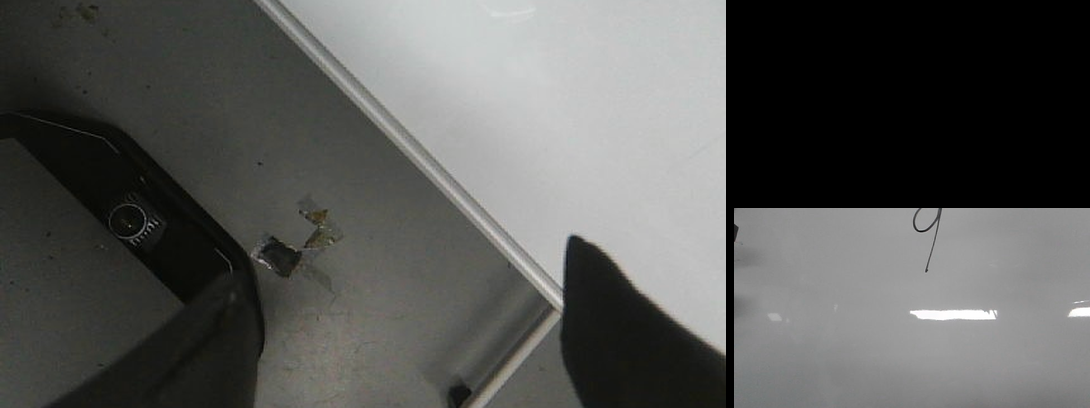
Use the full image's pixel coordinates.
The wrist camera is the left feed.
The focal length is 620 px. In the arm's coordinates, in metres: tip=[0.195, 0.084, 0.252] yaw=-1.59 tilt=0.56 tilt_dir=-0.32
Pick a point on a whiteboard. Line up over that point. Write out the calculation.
Whiteboard: pixel (570, 6)
Where the gripper would land: (311, 260)
Gap right in the picture ≈ 0.117 m
Gap up in the picture ≈ 0.135 m
Picture right, in the arm's axes = (cos(yaw), sin(yaw)) = (cos(-1.59), sin(-1.59)) = (-0.019, -1.000)
Picture up, in the arm's axes = (-sin(yaw), cos(yaw)) = (1.000, -0.019)
Move = gap right * picture right + gap up * picture up = 0.117 * (-0.019, -1.000) + 0.135 * (1.000, -0.019) = (0.133, -0.120) m
New position = tip + move = (0.195, 0.084) + (0.133, -0.120) = (0.328, -0.036) m
Length of the move = sqrt(0.133^2 + (-0.120)^2) = 0.179 m
Lined up before moving (within 0.02 m)? 0.179 >= 0.02, so no
